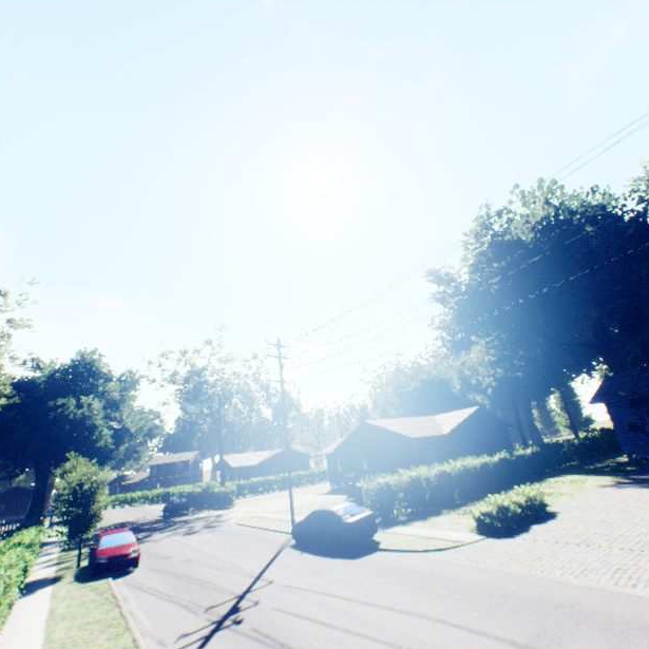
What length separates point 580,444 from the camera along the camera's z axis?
124 ft

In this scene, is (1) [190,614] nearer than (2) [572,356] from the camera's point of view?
Yes

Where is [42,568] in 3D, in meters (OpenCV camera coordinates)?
(-15.81, 13.70, 19.04)

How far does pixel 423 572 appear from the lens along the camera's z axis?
10764 mm

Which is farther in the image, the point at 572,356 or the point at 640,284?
the point at 572,356

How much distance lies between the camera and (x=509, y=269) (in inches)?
1660

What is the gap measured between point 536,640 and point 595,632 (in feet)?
3.72

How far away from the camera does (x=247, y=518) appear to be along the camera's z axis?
1071 inches

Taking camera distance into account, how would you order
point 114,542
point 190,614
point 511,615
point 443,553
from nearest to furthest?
point 511,615 < point 190,614 < point 443,553 < point 114,542

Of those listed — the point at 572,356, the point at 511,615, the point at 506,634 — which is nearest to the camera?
the point at 506,634

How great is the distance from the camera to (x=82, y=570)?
17146 millimetres

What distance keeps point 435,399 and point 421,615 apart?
59146mm

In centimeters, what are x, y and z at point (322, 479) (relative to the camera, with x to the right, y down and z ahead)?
(-36, 2704, 5877)

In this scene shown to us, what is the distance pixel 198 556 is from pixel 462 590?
13.7 metres

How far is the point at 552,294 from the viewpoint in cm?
3831

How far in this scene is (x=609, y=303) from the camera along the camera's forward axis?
41205 mm

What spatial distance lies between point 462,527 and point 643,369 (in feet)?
80.1

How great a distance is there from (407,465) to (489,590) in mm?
27092

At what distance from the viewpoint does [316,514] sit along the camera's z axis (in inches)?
644

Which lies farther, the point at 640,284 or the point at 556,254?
the point at 556,254

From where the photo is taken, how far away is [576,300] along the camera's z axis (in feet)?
136

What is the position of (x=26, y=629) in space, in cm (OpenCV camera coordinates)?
(-911, 935, 1039)

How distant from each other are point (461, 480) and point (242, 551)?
15.6 m
